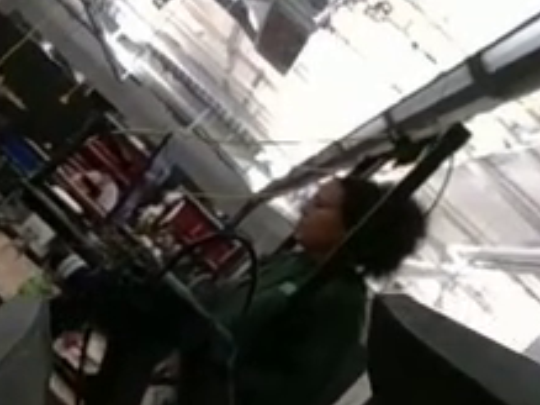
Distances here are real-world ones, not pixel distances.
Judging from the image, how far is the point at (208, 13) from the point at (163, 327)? Around 4743 millimeters, point to point.
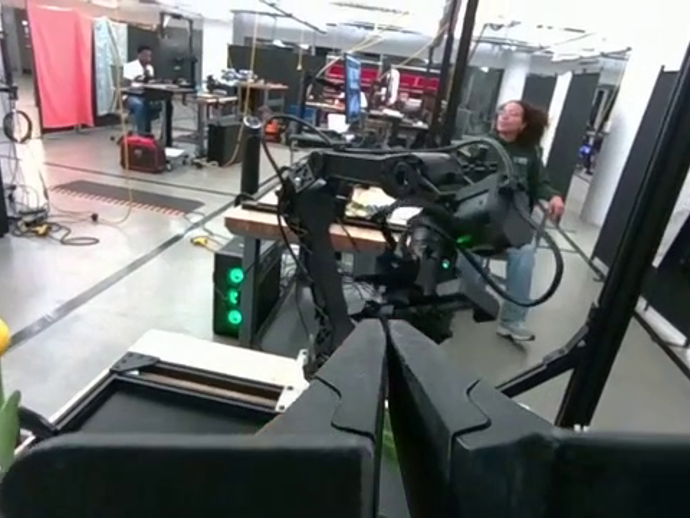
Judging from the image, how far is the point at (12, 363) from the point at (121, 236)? Around 1628 millimeters, point to point.
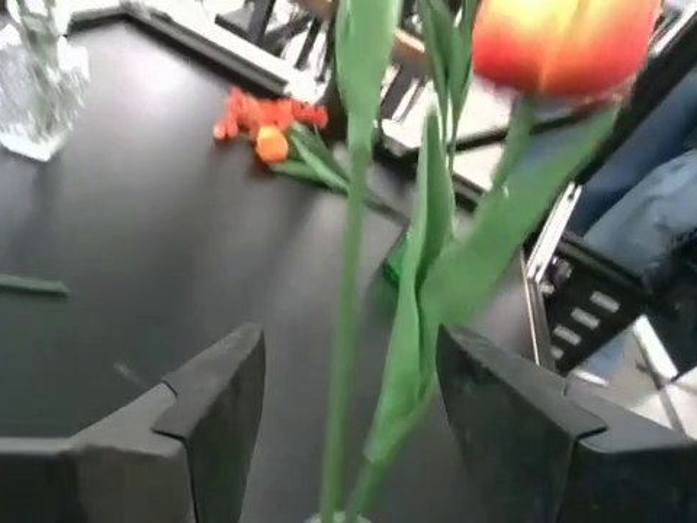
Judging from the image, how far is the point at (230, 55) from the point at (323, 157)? Around 279 millimeters, point to point.
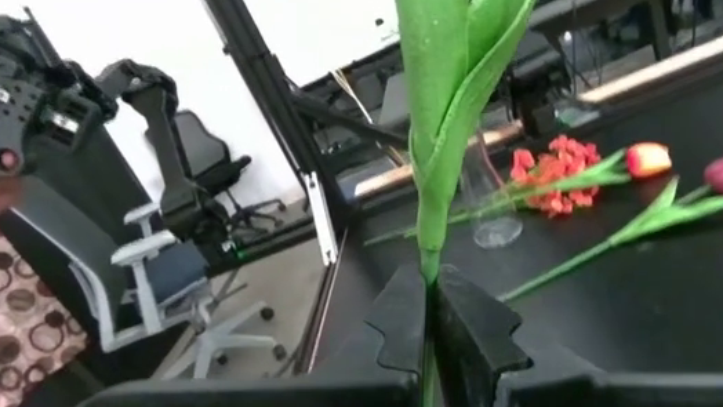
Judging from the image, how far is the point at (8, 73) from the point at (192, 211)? Around 400 millimeters, point to point.
